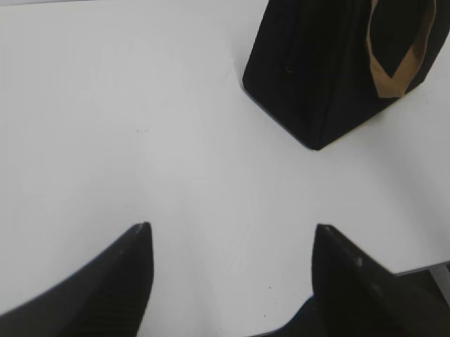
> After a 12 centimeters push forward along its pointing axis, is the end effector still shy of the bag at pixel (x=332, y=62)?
Yes.
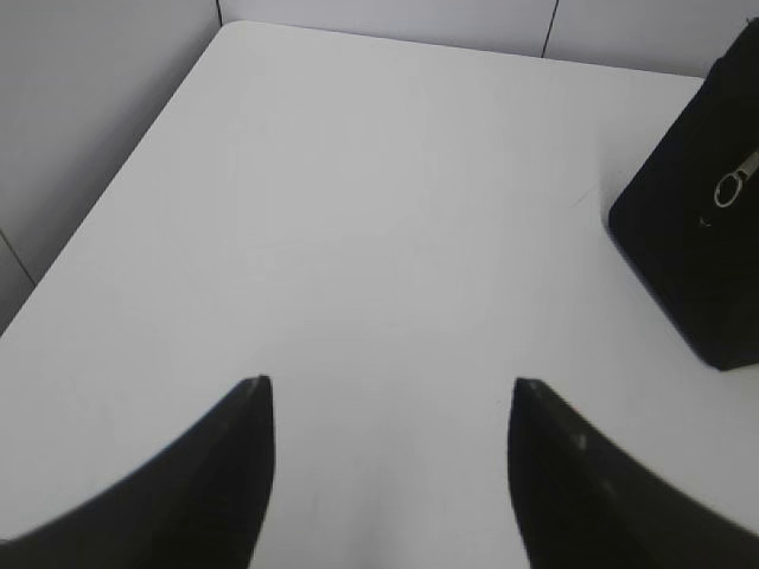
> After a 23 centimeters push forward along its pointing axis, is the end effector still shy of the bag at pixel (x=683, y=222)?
Yes.
